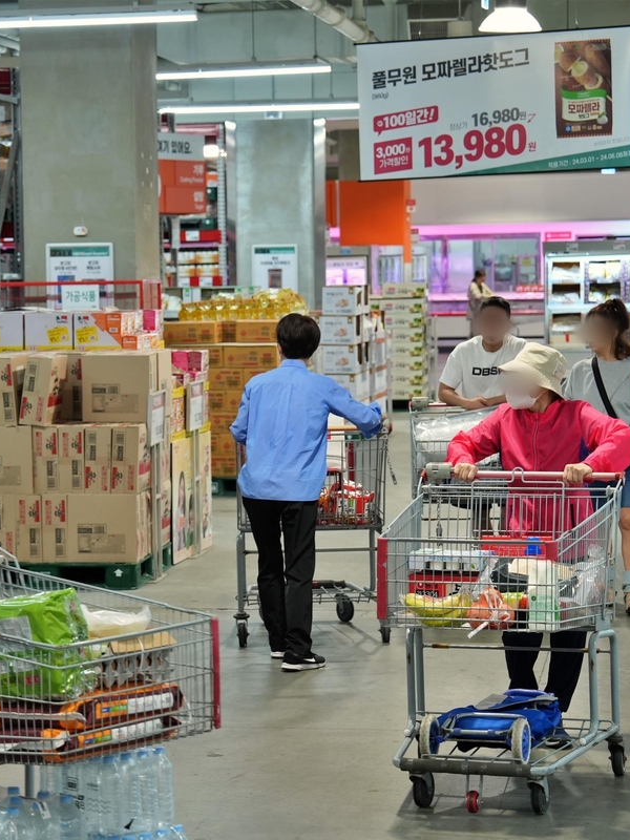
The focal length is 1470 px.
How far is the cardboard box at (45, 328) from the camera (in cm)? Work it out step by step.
Opposite edges: (24, 329), (73, 329)
Real size ≈ 35.7 cm
Size in the image = 73 − 24 = 49 px
Distance = focal length × real size ÷ size in the image = 1470 × 35.7 ÷ 49 = 1071.0 cm
